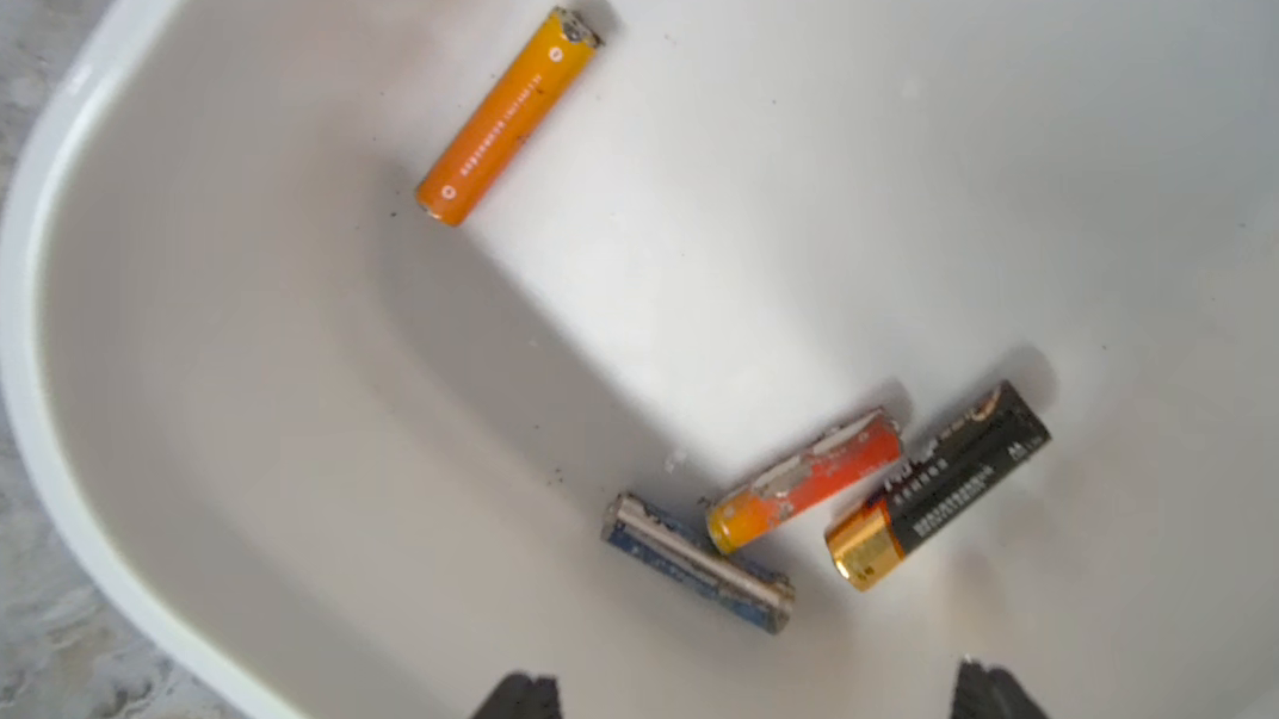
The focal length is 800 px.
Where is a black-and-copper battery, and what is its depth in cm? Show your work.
Location: (995, 435)
Edge pixels: (836, 566), (1029, 407)
Size in the image = √((1029 - 836)² + (566 - 407)²) = 250 px
Actual size ≈ 4.9 cm
Depth = focal length × actual size / size in the image = 800 × 4.9 / 250 = 15.7 cm
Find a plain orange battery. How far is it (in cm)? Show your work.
Location: (566, 43)
Edge pixels: (432, 216), (582, 20)
Size in the image = √((582 - 432)² + (216 - 20)²) = 247 px
Actual size ≈ 4.5 cm
Depth = focal length × actual size / size in the image = 800 × 4.5 / 247 = 14.6 cm
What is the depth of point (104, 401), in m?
0.10
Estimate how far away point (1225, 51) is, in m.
0.15
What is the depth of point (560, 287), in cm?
16.1
